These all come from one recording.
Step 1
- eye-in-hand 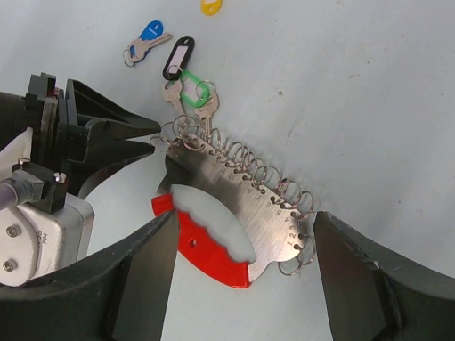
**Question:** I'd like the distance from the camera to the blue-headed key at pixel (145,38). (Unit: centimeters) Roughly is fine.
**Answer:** The camera is separated from the blue-headed key at pixel (145,38) by 36 cm.

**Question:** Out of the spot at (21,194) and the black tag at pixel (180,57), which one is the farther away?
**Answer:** Given the spot at (21,194) and the black tag at pixel (180,57), the farther one from the lens is the black tag at pixel (180,57).

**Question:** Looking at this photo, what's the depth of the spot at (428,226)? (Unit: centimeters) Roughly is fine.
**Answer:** The distance between the camera and the spot at (428,226) comes out to 22 cm.

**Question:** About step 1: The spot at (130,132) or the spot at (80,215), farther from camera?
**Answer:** Of the spot at (130,132) and the spot at (80,215), the one sitting further away is the spot at (130,132).

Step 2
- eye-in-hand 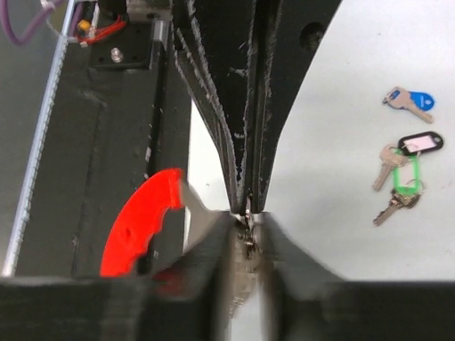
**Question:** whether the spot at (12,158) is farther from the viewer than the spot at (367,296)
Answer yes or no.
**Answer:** Yes

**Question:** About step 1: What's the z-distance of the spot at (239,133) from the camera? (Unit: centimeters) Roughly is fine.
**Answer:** Seen from the camera, the spot at (239,133) lies at a depth of 30 cm.

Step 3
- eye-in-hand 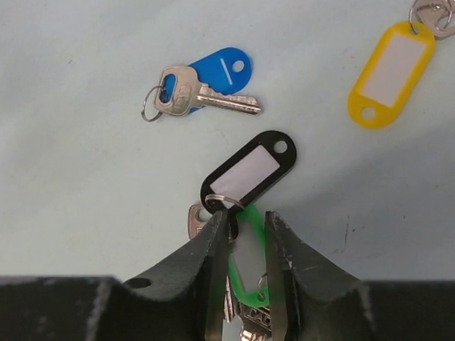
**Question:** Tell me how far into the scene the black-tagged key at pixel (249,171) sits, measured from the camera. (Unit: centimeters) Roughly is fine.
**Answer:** The distance between the lens and the black-tagged key at pixel (249,171) is 15 cm.

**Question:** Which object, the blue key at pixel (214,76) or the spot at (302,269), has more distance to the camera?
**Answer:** Seen from the camera, of the blue key at pixel (214,76) and the spot at (302,269) the further one is the blue key at pixel (214,76).

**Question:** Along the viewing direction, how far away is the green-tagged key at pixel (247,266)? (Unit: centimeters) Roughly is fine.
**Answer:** The green-tagged key at pixel (247,266) is at a depth of 15 cm.

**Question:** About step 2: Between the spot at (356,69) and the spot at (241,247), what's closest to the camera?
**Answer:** Depth-wise, of the spot at (356,69) and the spot at (241,247), the nearer is the spot at (241,247).

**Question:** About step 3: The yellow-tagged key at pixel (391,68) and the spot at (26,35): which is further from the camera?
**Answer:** Of the yellow-tagged key at pixel (391,68) and the spot at (26,35), the more distant from the viewpoint is the spot at (26,35).

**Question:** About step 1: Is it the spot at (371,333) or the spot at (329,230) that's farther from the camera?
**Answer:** Of the spot at (371,333) and the spot at (329,230), the one sitting further away is the spot at (329,230).

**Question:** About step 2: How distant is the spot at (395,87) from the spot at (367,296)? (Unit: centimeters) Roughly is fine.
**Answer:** The real-world distance between the spot at (367,296) and the spot at (395,87) is approximately 38 cm.

